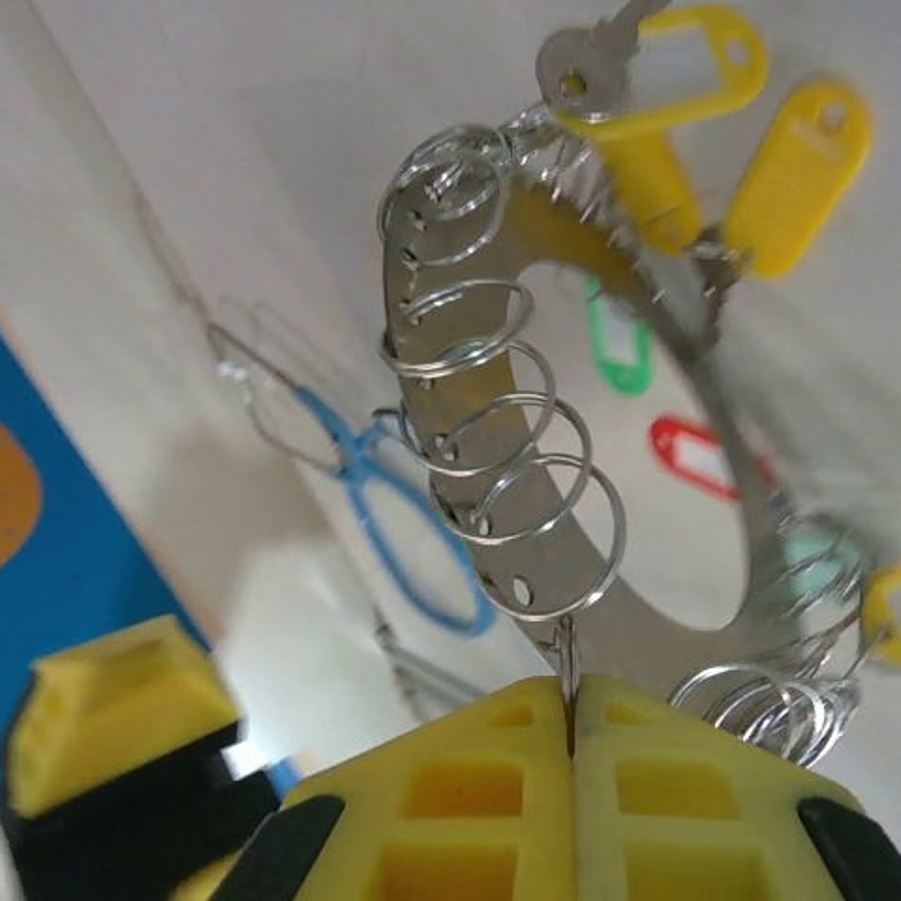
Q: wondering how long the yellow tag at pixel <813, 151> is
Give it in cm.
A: I'd say 5 centimetres.
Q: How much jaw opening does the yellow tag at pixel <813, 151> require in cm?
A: Looks like 2 centimetres.
